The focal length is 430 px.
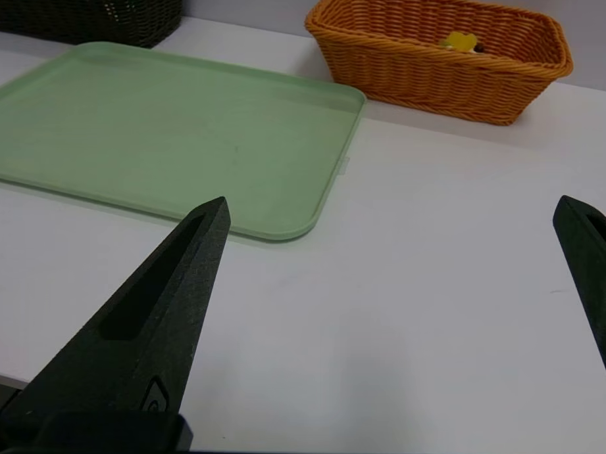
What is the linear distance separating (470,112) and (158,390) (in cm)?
48.9

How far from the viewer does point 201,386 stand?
26.4 cm

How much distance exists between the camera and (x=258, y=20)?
0.660 m

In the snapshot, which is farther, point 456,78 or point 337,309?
point 456,78

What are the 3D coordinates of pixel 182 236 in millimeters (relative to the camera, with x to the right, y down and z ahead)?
(-27, 2, 102)

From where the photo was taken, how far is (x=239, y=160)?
424mm

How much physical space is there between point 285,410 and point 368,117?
0.347 meters

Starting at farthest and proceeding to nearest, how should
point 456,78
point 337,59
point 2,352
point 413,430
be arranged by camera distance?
point 337,59
point 456,78
point 2,352
point 413,430

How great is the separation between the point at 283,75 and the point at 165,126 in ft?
0.527

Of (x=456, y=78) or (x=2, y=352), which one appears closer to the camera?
(x=2, y=352)

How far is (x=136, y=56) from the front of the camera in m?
0.579

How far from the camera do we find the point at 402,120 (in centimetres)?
48.9

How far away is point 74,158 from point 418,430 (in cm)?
37.9

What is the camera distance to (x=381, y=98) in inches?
20.25

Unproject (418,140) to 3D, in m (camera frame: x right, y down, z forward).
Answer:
(0.127, -0.095, 0.458)

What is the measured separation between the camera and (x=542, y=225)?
36.4 cm

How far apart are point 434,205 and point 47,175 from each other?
348 millimetres

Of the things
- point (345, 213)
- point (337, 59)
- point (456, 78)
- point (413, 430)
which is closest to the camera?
point (413, 430)

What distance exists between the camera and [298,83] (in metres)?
0.532

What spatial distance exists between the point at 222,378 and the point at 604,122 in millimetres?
539

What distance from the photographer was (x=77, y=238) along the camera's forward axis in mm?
352

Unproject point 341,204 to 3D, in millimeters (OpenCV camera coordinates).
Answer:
(36, -20, 381)

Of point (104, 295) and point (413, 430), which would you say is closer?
point (413, 430)
